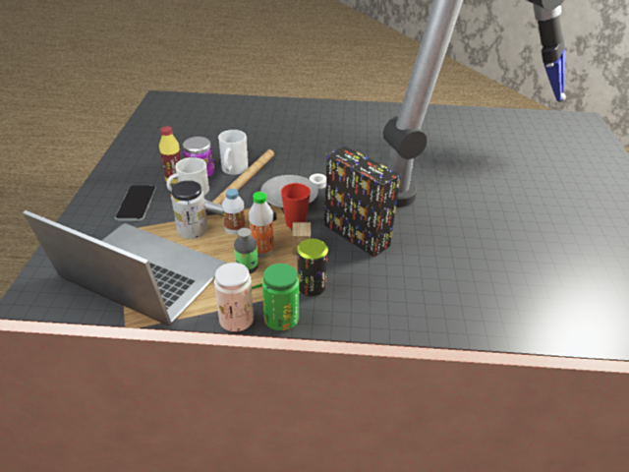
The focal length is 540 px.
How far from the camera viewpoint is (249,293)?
3.610ft

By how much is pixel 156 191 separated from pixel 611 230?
124.2 centimetres

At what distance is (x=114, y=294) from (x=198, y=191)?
0.309 meters

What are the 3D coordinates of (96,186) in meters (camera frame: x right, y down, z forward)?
(-0.620, -0.141, 1.550)

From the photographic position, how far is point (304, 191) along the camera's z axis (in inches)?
55.28

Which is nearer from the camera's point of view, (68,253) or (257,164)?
(68,253)

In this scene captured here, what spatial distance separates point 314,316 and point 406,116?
55.3 cm

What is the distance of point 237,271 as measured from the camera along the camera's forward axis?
108.9 cm

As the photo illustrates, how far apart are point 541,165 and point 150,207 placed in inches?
46.20

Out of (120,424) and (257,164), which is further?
(257,164)

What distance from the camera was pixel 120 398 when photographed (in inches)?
36.94

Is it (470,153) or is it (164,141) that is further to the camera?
(470,153)

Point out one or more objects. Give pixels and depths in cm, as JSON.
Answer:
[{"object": "mug", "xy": [191, 167], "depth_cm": 154.2}, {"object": "laptop", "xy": [129, 270], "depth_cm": 106.1}, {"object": "hammer", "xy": [238, 183], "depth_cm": 153.5}, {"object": "bottle", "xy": [261, 225], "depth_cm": 126.5}]

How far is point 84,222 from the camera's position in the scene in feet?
4.663

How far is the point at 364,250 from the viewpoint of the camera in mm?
1355

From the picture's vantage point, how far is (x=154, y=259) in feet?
4.265

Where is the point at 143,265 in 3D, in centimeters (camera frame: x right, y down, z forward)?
(-31.8, 5.6, 101.6)

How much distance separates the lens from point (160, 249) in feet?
4.356
